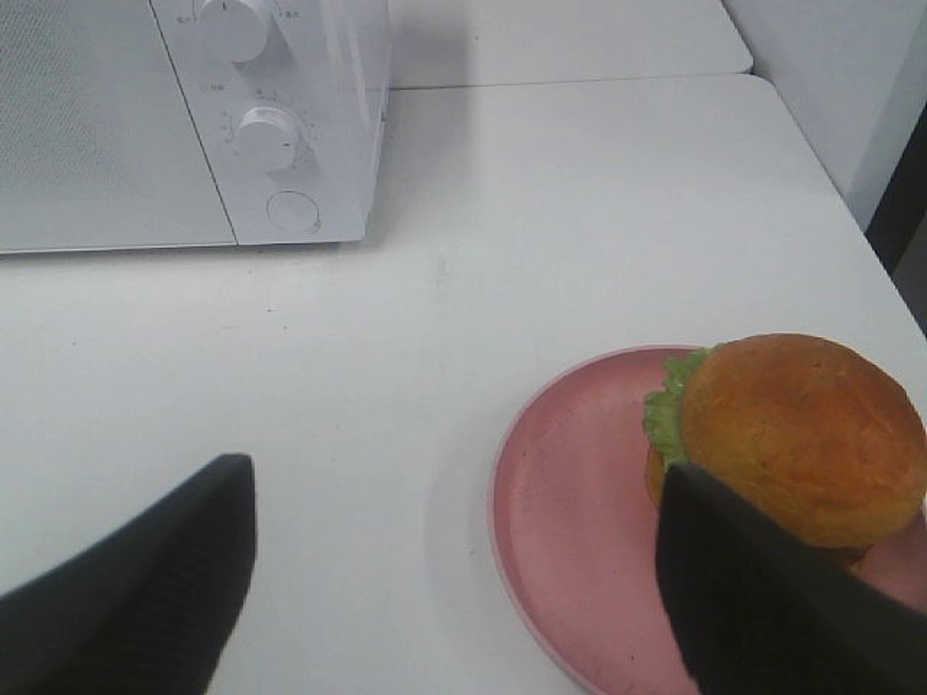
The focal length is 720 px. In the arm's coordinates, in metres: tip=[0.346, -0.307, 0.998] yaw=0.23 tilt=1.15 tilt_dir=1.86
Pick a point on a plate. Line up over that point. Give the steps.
Plate: pixel (564, 491)
Where the gripper would land: below the picture
Gap right in the picture ≈ 0.032 m
Gap up in the picture ≈ 0.149 m
Picture right, in the arm's axes = (cos(yaw), sin(yaw)) = (cos(0.23), sin(0.23)) = (0.974, 0.228)
Picture up, in the arm's axes = (-sin(yaw), cos(yaw)) = (-0.228, 0.974)
Move = gap right × picture right + gap up × picture up = 0.032 × (0.974, 0.228) + 0.149 × (-0.228, 0.974) = (-0.003, 0.152) m
Goal = tip + move = (0.346, -0.307) + (-0.003, 0.152) = (0.343, -0.155) m
Length of the move = √((-0.003)² + 0.152²) = 0.152 m
Already lined up (within 0.02 m)? 0.152 ≥ 0.02, so no
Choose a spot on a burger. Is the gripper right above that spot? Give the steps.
Burger: pixel (804, 419)
Where the gripper would land: below the picture
Gap right in the picture ≈ 0.120 m
Gap up in the picture ≈ 0.108 m
Picture right, in the arm's axes = (cos(yaw), sin(yaw)) = (cos(0.23), sin(0.23)) = (0.974, 0.228)
Picture up, in the arm's axes = (-sin(yaw), cos(yaw)) = (-0.228, 0.974)
Move = gap right × picture right + gap up × picture up = 0.120 × (0.974, 0.228) + 0.108 × (-0.228, 0.974) = (0.092, 0.133) m
Goal = tip + move = (0.346, -0.307) + (0.092, 0.133) = (0.438, -0.174) m
Length of the move = √(0.092² + 0.133²) = 0.162 m
Lined up (within 0.02 m)? 0.162 ≥ 0.02, so no
